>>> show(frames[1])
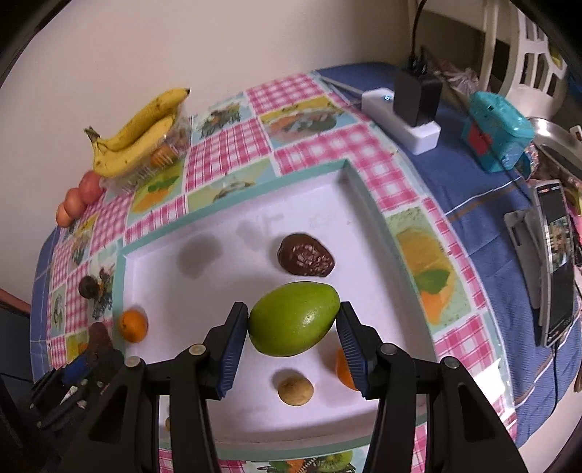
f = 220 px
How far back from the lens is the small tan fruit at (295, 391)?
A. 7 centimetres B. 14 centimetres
B.
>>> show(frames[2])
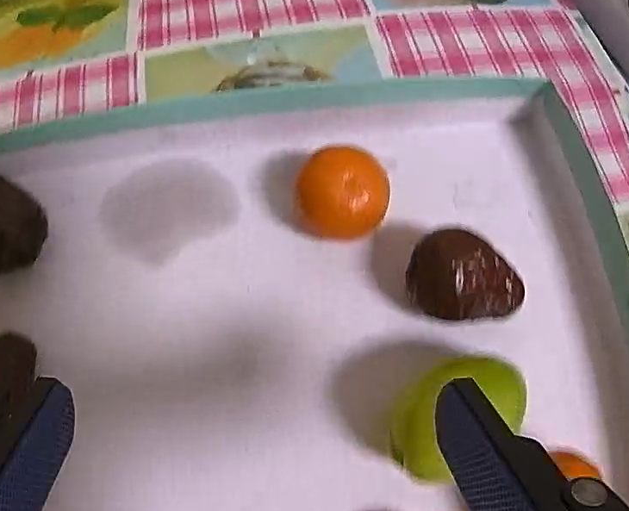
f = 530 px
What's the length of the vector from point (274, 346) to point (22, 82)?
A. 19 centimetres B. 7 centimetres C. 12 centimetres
A.
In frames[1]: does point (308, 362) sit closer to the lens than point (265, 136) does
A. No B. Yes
B.
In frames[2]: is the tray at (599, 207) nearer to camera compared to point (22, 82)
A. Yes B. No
A.
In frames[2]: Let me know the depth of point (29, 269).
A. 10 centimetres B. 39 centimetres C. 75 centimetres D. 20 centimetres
D.
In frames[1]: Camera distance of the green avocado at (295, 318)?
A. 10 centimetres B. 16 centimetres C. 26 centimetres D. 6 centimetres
A.
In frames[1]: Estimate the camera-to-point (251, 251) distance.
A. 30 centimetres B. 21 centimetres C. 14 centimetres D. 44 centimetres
B.
